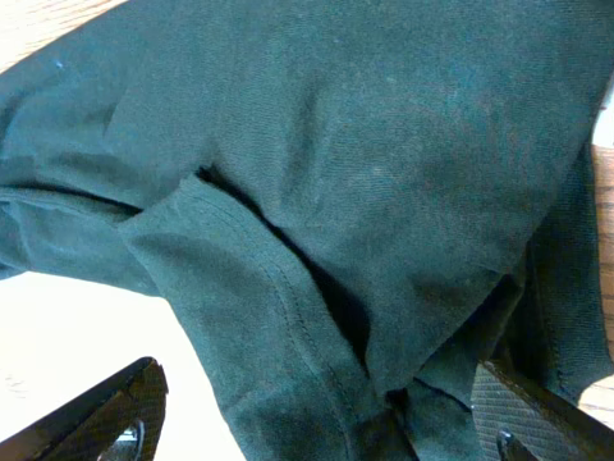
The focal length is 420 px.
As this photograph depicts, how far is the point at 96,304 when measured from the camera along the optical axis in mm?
352

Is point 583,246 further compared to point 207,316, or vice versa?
point 207,316

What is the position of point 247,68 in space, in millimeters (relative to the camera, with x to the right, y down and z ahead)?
(-27, -73, 189)

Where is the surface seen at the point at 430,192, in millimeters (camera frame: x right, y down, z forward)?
(46, -14, 153)

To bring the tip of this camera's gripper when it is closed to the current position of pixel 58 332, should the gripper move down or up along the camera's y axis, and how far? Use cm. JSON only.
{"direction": "down", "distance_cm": 6.7}

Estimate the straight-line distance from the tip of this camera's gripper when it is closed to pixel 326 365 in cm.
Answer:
7.1

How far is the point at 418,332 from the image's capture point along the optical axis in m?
0.154

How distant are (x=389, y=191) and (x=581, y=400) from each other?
0.374 feet

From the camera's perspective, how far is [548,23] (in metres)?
0.126

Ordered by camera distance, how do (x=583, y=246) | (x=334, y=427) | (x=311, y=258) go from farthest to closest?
(x=311, y=258), (x=334, y=427), (x=583, y=246)

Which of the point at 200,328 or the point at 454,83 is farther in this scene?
the point at 200,328

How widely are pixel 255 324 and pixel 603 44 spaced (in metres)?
0.158

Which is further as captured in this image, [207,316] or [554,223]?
[207,316]

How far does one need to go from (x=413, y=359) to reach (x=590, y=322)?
0.064 metres

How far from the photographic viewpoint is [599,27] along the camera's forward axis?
12.1cm

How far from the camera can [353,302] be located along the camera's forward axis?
174 mm

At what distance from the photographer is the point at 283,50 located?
0.580ft

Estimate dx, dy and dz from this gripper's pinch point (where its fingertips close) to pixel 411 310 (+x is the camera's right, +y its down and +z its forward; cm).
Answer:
(3.7, -0.4, 6.2)

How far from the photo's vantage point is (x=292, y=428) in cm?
16.5

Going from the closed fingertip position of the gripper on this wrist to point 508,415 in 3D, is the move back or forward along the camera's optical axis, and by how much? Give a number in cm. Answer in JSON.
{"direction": "back", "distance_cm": 1.7}

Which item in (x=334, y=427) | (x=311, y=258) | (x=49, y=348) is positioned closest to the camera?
(x=334, y=427)

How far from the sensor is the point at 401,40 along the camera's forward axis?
5.97 inches

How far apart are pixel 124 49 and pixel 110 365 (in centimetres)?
27.5

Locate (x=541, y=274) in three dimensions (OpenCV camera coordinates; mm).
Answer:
(84, 16, 146)

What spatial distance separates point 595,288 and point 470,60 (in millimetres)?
91

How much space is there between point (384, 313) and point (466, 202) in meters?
0.053

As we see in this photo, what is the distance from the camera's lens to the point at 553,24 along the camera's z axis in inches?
4.94
